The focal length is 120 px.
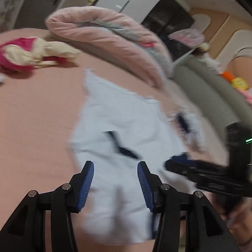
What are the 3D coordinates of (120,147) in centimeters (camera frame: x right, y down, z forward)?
(-1.1, 4.4, 24.4)

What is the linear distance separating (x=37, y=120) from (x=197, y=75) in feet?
5.230

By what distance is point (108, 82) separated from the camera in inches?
17.07

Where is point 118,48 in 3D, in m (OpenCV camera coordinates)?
(-0.037, -0.456, 0.592)

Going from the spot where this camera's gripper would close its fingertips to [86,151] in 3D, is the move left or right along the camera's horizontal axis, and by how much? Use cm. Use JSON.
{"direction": "left", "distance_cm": 5.7}

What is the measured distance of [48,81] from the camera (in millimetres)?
252

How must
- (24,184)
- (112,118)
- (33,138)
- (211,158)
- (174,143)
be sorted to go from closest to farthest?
(24,184)
(33,138)
(112,118)
(174,143)
(211,158)

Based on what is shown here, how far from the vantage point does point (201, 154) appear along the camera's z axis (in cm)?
52.7

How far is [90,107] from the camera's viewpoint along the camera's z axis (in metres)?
0.280

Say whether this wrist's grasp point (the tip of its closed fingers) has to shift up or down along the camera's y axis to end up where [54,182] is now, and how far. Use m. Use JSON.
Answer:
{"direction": "down", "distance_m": 0.036}

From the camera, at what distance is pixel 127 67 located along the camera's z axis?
0.725 metres

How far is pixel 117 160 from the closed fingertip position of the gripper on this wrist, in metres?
0.089

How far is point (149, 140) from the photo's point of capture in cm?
32.7

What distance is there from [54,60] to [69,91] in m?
0.179

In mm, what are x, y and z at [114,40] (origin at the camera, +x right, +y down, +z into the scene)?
(-54, -494, 559)

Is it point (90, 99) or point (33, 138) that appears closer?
point (33, 138)

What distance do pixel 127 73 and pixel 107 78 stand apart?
0.292 metres

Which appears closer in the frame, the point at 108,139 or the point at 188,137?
the point at 108,139

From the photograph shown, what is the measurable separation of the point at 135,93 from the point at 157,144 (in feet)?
0.905

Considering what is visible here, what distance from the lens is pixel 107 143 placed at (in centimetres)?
23.1

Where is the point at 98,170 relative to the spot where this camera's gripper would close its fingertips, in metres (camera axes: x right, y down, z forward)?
(-0.032, 0.032, 0.050)

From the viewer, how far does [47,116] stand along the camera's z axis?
0.621 ft

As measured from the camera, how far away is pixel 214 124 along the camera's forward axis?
913mm

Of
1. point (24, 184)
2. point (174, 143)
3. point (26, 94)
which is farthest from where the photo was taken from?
point (174, 143)

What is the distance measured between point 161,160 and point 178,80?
1411mm

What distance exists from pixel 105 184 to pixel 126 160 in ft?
0.229
